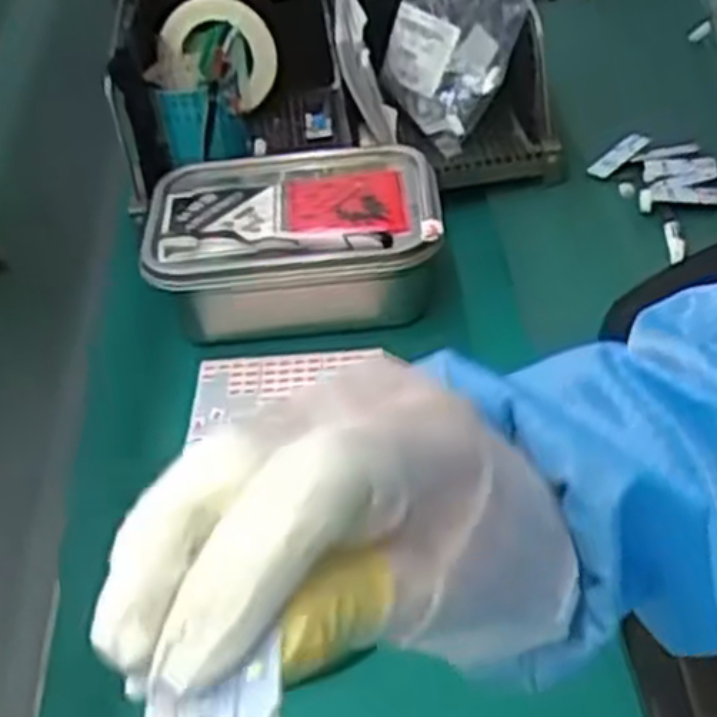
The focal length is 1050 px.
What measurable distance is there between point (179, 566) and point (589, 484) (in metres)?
0.114

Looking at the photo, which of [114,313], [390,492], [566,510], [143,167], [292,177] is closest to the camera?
[390,492]

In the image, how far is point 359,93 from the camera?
0.955m

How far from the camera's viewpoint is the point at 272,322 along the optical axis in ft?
2.890

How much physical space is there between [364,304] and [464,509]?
0.638 metres

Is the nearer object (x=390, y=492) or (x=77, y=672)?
(x=390, y=492)

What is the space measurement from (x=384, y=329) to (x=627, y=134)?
34.6 centimetres

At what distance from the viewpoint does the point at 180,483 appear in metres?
0.226

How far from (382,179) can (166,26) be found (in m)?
0.321

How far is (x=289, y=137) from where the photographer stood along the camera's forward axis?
3.444 feet

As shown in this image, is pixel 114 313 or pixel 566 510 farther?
pixel 114 313

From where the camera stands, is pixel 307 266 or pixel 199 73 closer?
pixel 307 266

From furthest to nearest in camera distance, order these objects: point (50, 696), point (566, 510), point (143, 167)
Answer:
point (143, 167), point (50, 696), point (566, 510)

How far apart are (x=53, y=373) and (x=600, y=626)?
0.772m

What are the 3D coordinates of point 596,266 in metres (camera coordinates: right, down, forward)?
(0.210, -0.081, 0.914)

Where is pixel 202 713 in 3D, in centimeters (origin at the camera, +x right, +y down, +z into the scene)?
(-3.1, 7.1, 21.1)

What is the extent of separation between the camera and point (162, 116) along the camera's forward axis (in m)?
0.970

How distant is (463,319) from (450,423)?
638mm

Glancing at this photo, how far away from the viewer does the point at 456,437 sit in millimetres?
239

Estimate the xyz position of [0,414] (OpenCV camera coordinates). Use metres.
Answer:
(-0.316, 0.050, 0.946)

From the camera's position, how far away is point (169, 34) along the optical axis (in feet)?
3.523

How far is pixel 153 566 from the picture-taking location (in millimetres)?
217

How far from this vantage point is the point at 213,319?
2.811 feet
